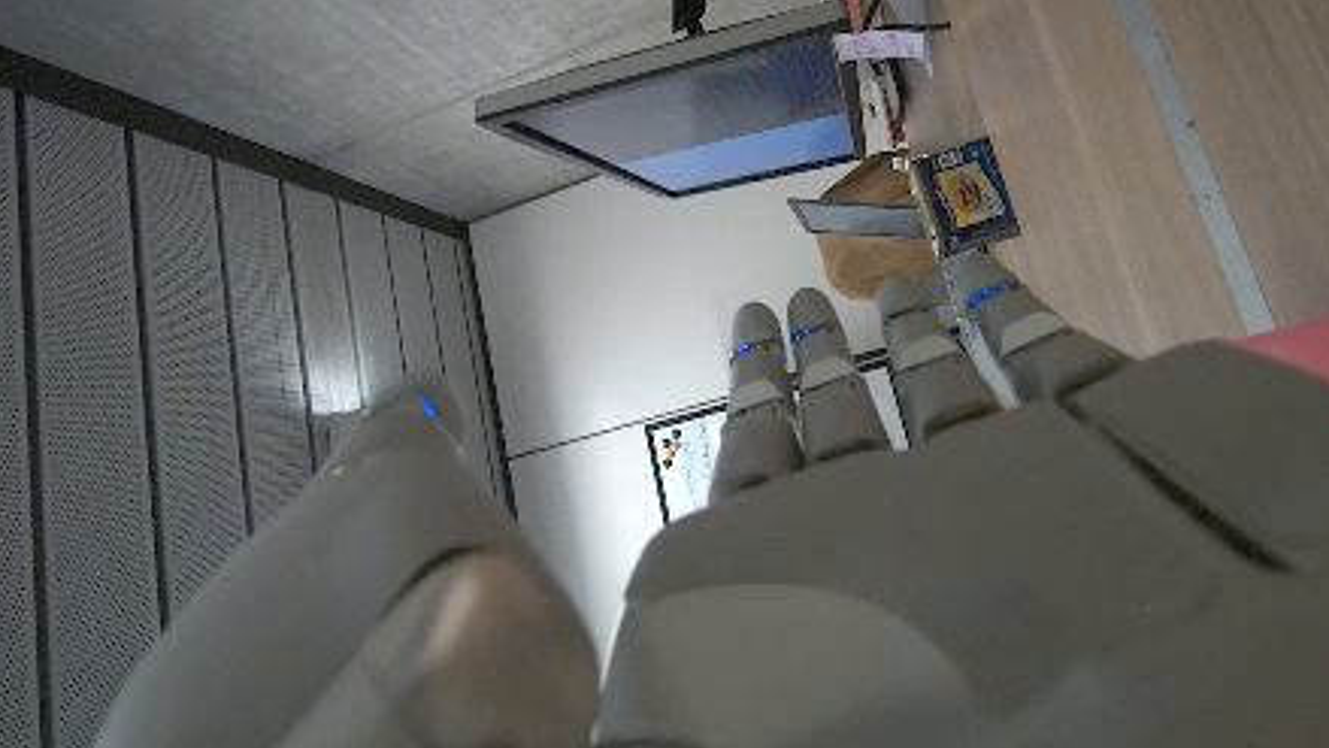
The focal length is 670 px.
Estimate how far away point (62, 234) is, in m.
1.294
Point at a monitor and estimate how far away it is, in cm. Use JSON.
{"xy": [722, 110], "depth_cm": 75.0}
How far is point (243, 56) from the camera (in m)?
1.446
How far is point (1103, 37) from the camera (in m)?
0.294
